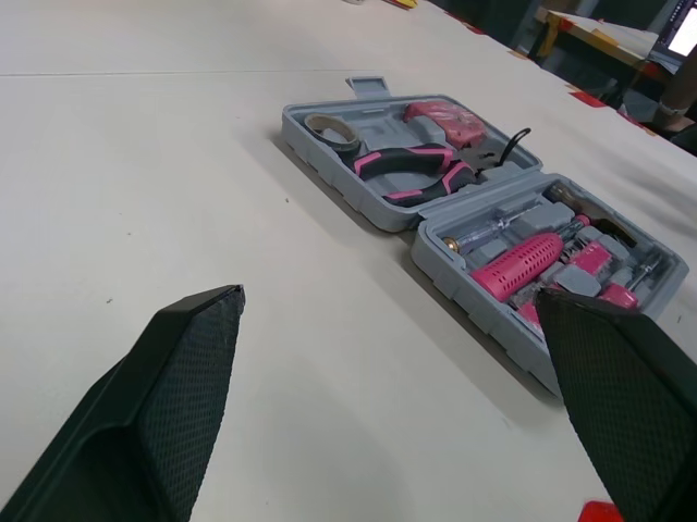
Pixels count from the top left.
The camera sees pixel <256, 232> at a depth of 214 mm.
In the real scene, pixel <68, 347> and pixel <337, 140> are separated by 205 mm, point to point.
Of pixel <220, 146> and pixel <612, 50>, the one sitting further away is pixel <612, 50>.
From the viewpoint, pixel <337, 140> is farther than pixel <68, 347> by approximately 149 mm.
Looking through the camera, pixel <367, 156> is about 273 mm away.
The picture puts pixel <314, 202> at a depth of 247 mm.
